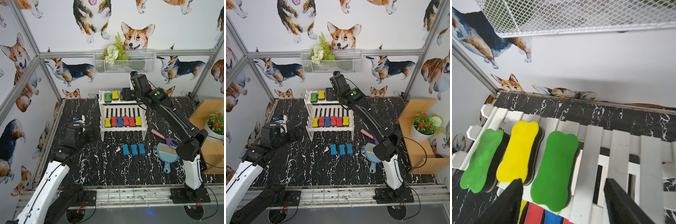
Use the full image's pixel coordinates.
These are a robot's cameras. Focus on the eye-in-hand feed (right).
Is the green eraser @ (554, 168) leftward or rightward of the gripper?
Left.
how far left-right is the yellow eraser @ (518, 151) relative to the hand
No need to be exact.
Left 60 mm.
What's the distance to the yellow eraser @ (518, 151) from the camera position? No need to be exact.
151 mm.
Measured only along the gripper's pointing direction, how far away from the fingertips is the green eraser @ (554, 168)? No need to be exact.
31 mm.
